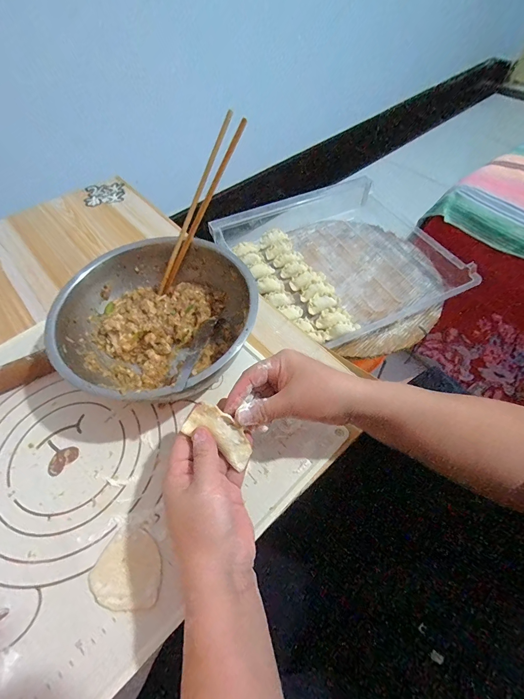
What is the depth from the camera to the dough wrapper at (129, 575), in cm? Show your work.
Edges: (125, 527), (125, 611)
True size across the view ≈ 7.6 cm
Size in pixels = 611 - 527 = 84 px
Focal length ≈ 320 px
Distance from the camera = focal length · true size / size in pixels = 320 · 7.6 / 84 = 29.0 cm
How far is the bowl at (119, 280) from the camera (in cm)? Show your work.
Edges: (46, 315), (257, 315)
True size across the view ≈ 25.8 cm
Size in pixels = 257 - 46 = 211 px
Distance from the camera = focal length · true size / size in pixels = 320 · 25.8 / 211 = 39.1 cm
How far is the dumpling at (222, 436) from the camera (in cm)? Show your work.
Edges: (189, 413), (251, 455)
True size across the view ≈ 6.8 cm
Size in pixels = √((251 - 189)² + (455 - 413)²) = 75 px
Distance from the camera = focal length · true size / size in pixels = 320 · 6.8 / 75 = 29.0 cm
